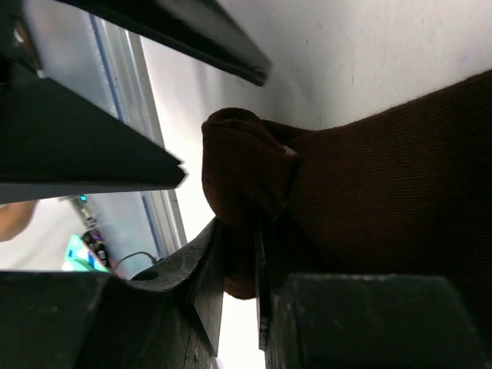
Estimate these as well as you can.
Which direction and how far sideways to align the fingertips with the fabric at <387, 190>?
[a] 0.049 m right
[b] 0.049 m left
[a]
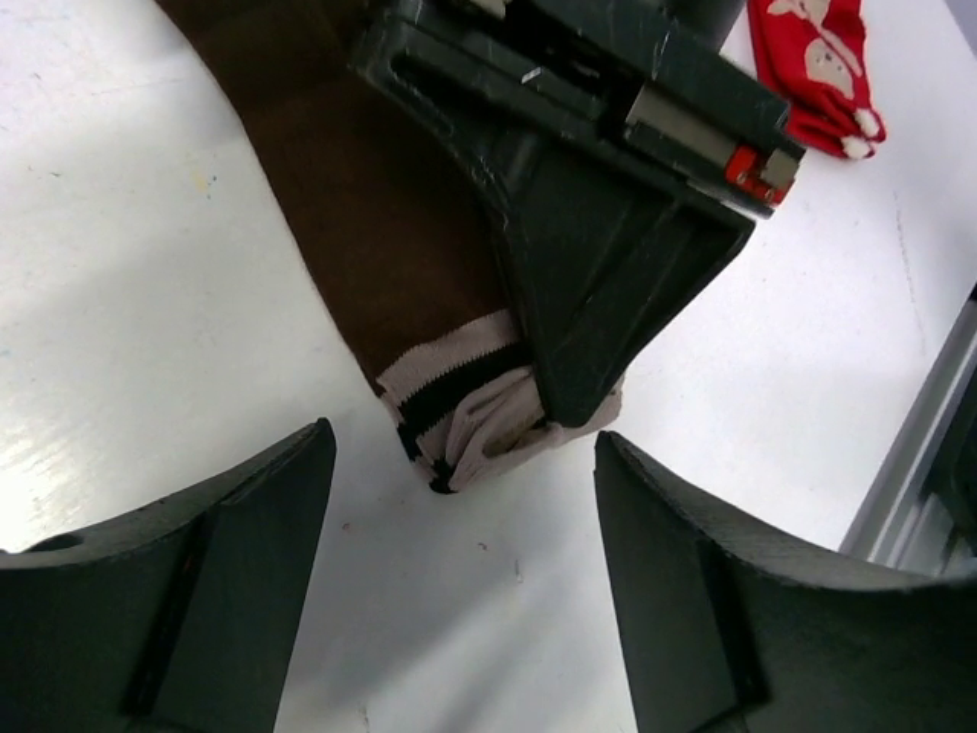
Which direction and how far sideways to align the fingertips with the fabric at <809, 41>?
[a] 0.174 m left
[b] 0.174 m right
[b]
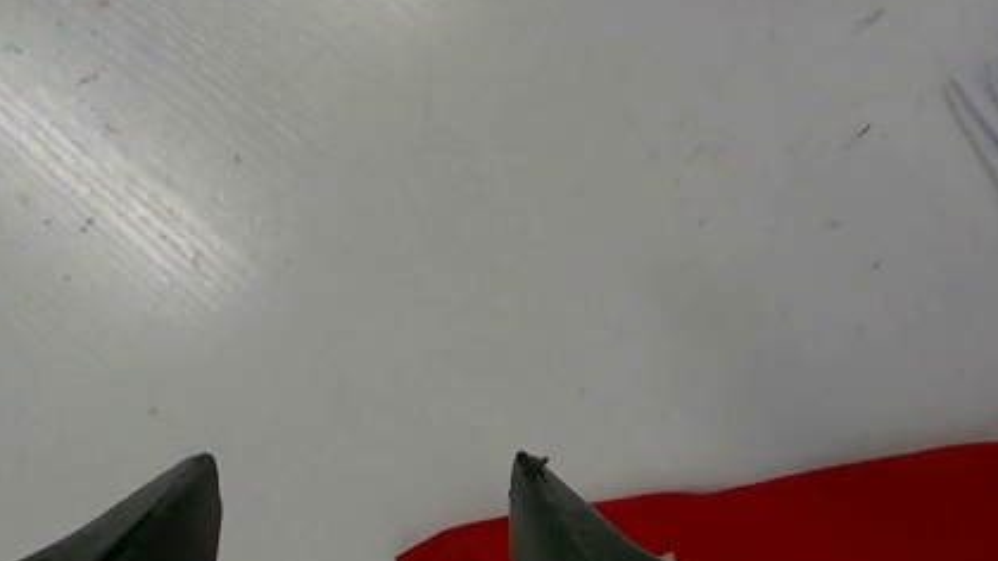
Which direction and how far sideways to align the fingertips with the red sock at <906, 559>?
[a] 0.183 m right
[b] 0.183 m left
[a]
